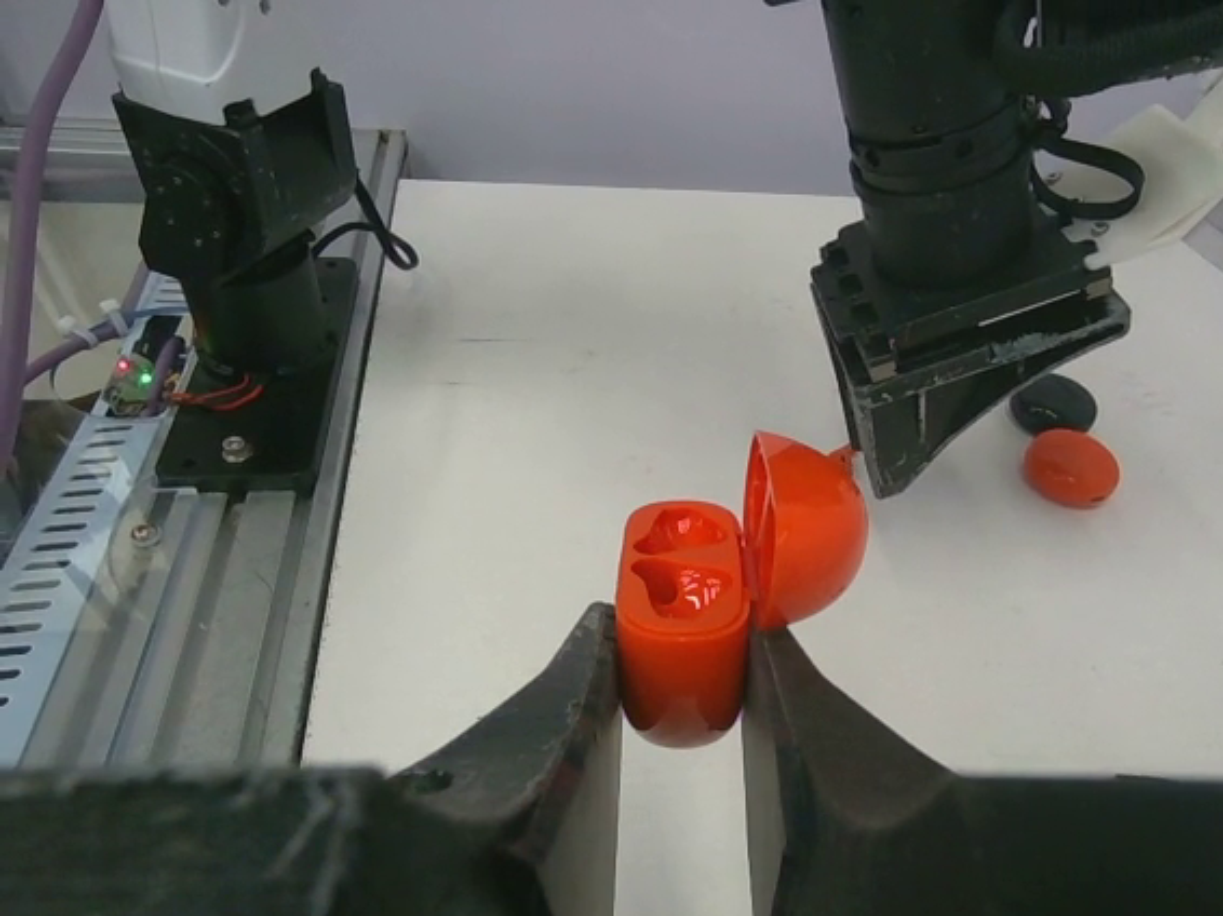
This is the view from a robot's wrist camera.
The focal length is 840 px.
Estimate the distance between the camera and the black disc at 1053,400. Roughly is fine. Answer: 482 millimetres
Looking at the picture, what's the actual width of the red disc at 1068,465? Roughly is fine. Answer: 49 millimetres
